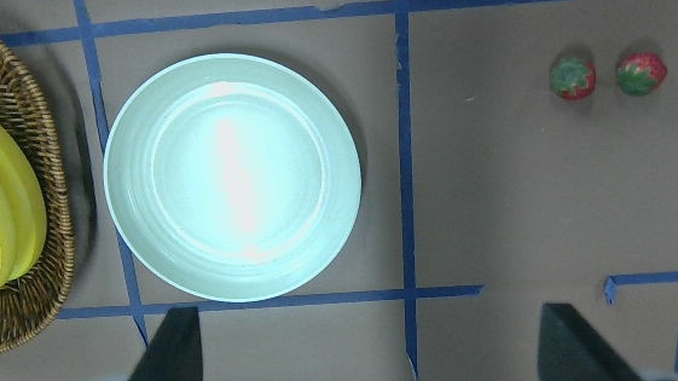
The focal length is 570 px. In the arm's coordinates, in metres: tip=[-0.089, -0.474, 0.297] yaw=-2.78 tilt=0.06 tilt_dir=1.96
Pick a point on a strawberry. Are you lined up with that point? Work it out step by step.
Strawberry: pixel (642, 70)
Spot straight below the gripper: (350, 135)
Gap right in the image ≈ 0.210 m
Gap up in the image ≈ 0.046 m
Image right, in the arm's axes = (cos(yaw), sin(yaw)) = (cos(-2.78), sin(-2.78)) = (-0.935, -0.354)
Image up, in the arm's axes = (-sin(yaw), cos(yaw)) = (0.354, -0.935)
Move = gap right × image right + gap up × image up = 0.210 × (-0.935, -0.354) + 0.046 × (0.354, -0.935) = (-0.180, -0.117) m
Goal = tip + move = (-0.089, -0.474) + (-0.180, -0.117) = (-0.269, -0.591) m
Distance to move = √((-0.180)² + (-0.117)²) = 0.215 m
Lined up (within 0.02 m)? 0.215 ≥ 0.02, so no
